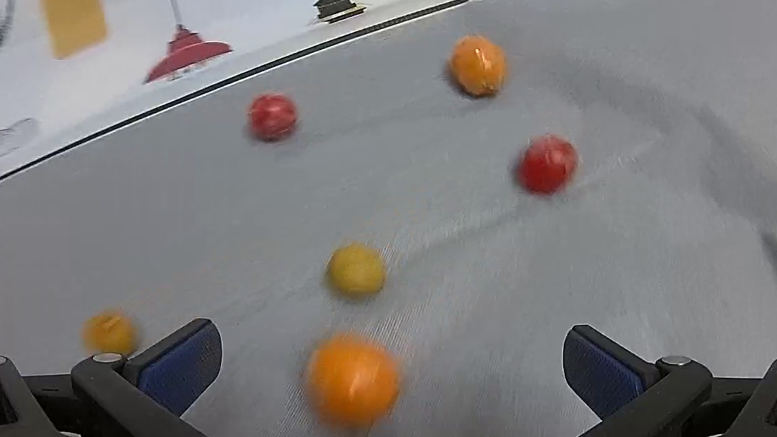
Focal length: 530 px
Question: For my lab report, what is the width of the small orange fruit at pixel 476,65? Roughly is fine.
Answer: 4 centimeters.

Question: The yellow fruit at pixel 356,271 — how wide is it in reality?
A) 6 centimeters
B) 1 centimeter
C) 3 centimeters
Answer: C

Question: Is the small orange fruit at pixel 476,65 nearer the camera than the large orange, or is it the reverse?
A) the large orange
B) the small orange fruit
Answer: A

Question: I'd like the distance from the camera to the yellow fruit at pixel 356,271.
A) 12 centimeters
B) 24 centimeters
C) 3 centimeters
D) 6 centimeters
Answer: B

